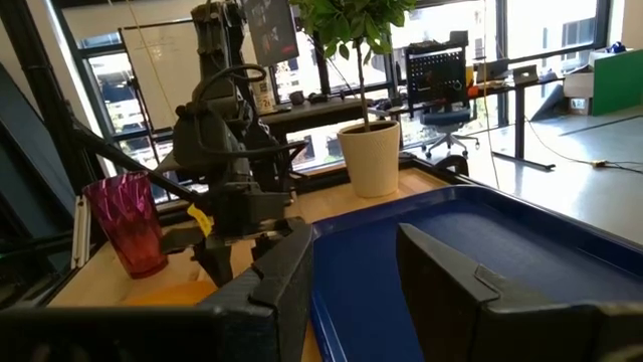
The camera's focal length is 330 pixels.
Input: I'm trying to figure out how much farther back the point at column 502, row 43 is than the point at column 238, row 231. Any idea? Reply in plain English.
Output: The camera's distance to the point at column 502, row 43 is greater than its distance to the point at column 238, row 231 by 3.44 meters.
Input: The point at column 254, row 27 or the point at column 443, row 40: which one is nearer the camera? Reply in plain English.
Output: In the depth comparison of the point at column 254, row 27 and the point at column 443, row 40, the closer one is the point at column 254, row 27.
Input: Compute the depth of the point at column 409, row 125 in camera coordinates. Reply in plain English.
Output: The estimated depth of the point at column 409, row 125 from the camera is 3.58 meters.
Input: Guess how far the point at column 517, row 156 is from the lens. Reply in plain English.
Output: Along the camera's viewing axis, the point at column 517, row 156 is 3.17 meters out.
